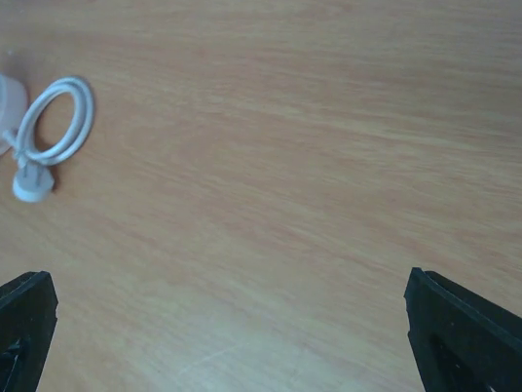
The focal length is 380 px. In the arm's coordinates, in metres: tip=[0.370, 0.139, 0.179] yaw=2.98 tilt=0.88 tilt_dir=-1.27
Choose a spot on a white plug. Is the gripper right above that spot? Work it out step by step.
White plug: pixel (33, 181)
Going straight down, the gripper lands at: (358, 283)
Gap right in the image ≈ -0.298 m
Gap up in the image ≈ 0.093 m
Image right, in the arm's axes = (cos(yaw), sin(yaw)) = (cos(2.98), sin(2.98)) = (-0.987, 0.161)
Image up, in the arm's axes = (-sin(yaw), cos(yaw)) = (-0.161, -0.987)
Move = gap right × image right + gap up × image up = -0.298 × (-0.987, 0.161) + 0.093 × (-0.161, -0.987) = (0.279, -0.140) m
New position = tip + move = (0.370, 0.139) + (0.279, -0.140) = (0.649, -0.001) m
Distance to move = √(0.279² + (-0.140)²) = 0.312 m
Lined up (within 0.02 m)? 0.312 ≥ 0.02, so no
